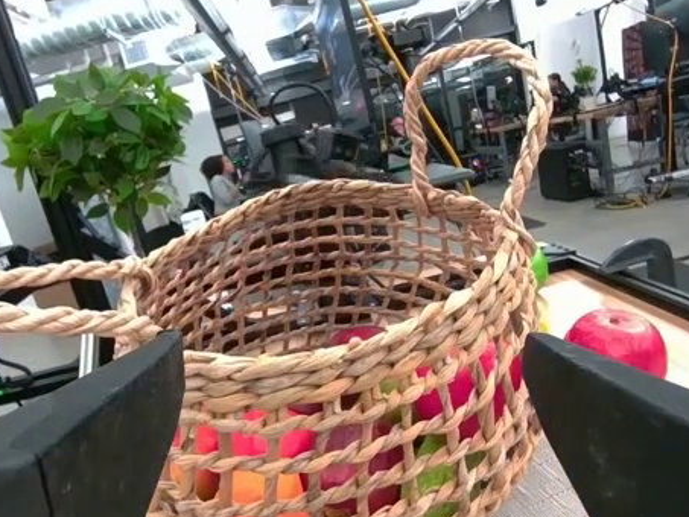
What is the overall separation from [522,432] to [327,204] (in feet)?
0.853

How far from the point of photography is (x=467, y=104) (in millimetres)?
5404

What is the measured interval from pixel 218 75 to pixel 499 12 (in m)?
3.111

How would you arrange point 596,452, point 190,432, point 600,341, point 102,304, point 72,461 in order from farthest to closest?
point 102,304 → point 600,341 → point 190,432 → point 596,452 → point 72,461

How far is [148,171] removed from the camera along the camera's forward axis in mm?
597

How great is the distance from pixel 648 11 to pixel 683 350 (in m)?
4.285

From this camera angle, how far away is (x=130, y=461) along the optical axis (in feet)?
0.252

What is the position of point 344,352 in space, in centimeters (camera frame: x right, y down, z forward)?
(0.0, 3.8, 19.9)

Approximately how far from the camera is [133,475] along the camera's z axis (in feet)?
0.256

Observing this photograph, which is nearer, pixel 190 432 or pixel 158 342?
pixel 158 342

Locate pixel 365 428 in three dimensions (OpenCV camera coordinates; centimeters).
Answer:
(0.9, 7.1, 20.4)

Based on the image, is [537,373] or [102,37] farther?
[102,37]

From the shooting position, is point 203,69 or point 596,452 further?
point 203,69

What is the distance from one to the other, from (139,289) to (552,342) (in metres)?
0.276

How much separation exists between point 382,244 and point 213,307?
0.169 m

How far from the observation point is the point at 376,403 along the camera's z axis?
0.204 metres

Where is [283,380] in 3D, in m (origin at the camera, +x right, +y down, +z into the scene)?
(-0.025, 0.049, 0.195)

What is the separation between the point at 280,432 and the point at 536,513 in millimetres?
213

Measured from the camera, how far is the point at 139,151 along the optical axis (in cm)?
58.1

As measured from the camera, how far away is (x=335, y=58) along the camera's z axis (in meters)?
1.202

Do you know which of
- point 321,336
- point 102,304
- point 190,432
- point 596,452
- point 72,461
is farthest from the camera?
point 102,304

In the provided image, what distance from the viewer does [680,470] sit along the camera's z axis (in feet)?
0.230

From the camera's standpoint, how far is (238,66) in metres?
4.882
